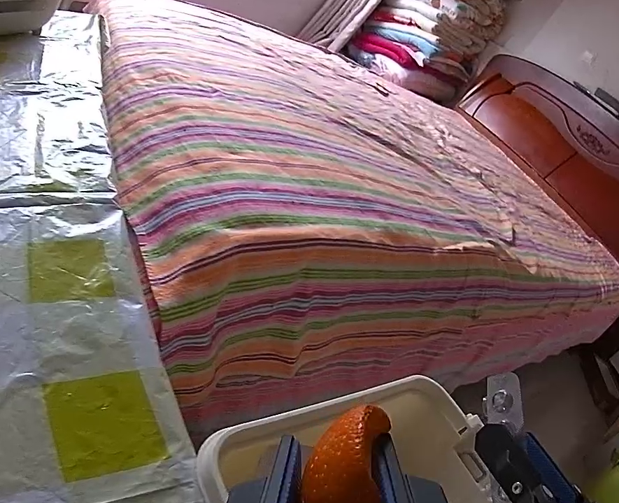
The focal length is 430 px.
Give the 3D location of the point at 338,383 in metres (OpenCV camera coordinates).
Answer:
(0.039, 0.180, 0.569)

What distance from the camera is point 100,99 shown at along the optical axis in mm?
464

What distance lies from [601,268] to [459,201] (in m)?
1.031

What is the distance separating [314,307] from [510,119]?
7.566 feet

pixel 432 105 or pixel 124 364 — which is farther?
pixel 432 105

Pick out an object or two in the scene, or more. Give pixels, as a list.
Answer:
- white container (8, 0)

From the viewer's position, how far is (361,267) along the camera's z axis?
1.508ft

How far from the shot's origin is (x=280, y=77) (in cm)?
88.9

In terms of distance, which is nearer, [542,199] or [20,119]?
[20,119]

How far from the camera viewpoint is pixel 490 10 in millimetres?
2335

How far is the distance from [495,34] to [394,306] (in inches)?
108.52

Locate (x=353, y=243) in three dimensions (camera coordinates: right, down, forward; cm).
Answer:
(4.6, -0.8, 44.9)

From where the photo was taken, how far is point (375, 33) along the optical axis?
2651 mm

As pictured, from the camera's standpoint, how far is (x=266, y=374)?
1.466ft

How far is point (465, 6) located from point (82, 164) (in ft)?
8.830

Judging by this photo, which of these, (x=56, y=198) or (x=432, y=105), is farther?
(x=432, y=105)

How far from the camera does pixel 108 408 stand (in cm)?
19.6

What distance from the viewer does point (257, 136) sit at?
0.543 metres
